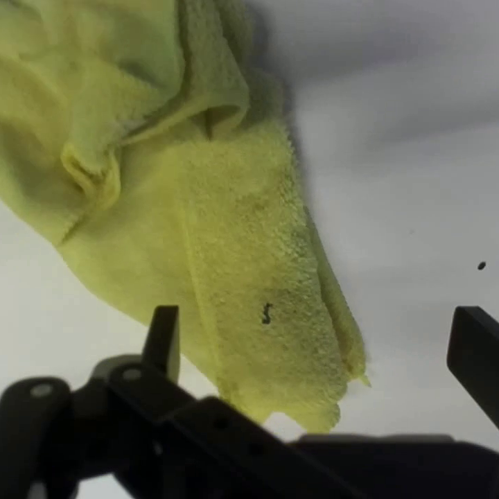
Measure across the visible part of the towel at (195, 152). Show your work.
Real span ≈ 12.9 cm
Edge pixels: (75, 274), (270, 78)
Span in the image = sqrt((270 - 75)^2 + (274 - 78)^2) = 276 px
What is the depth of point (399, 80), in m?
0.218
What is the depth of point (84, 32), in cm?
21.3
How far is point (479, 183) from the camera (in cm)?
22.9
